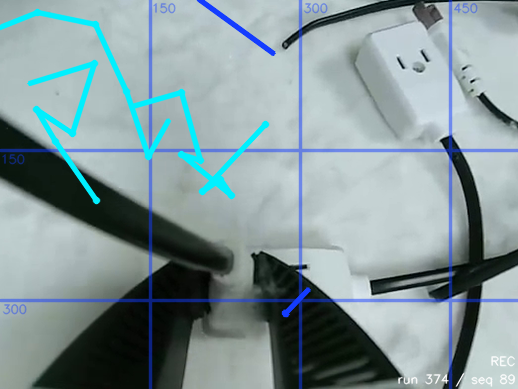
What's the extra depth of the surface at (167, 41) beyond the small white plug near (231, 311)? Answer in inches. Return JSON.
{"answer_in": 4}
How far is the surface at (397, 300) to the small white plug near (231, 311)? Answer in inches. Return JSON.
{"answer_in": 3}
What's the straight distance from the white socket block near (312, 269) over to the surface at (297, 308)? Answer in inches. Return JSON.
{"answer_in": 2}
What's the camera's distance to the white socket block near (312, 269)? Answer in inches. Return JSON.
{"answer_in": 6}
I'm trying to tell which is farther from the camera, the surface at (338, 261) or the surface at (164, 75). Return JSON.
{"answer": "surface at (164, 75)"}
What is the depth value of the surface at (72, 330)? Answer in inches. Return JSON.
{"answer_in": 6}
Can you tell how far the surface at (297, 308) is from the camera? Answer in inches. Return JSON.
{"answer_in": 4}
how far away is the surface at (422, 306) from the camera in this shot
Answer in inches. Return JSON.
{"answer_in": 7}
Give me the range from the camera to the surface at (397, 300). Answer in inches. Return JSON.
{"answer_in": 7}
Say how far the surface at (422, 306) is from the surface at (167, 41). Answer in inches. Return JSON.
{"answer_in": 7}
